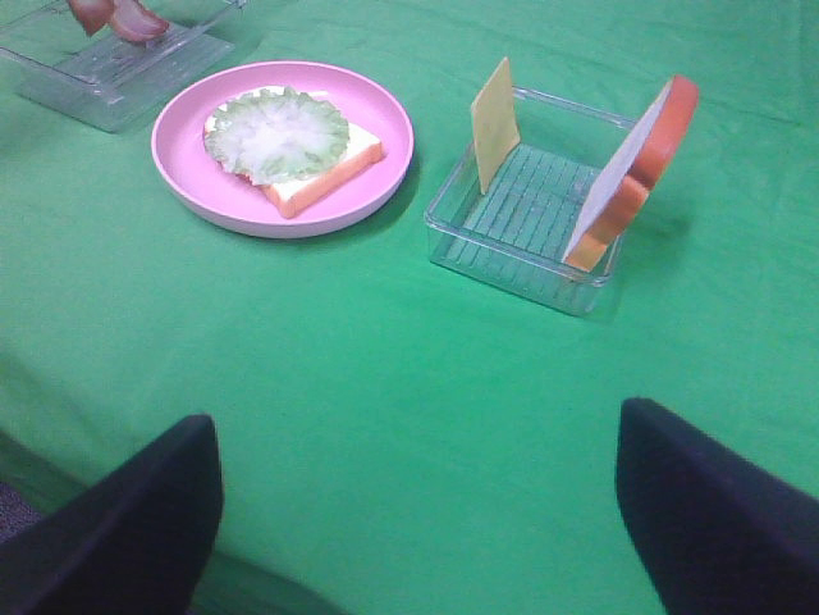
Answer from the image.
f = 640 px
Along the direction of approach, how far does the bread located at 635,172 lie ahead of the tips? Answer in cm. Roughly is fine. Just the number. 29
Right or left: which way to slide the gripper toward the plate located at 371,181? left
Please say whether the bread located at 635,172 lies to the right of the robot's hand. yep
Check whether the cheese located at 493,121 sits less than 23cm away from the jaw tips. nope
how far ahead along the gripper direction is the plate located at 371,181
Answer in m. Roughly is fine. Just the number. 0.41
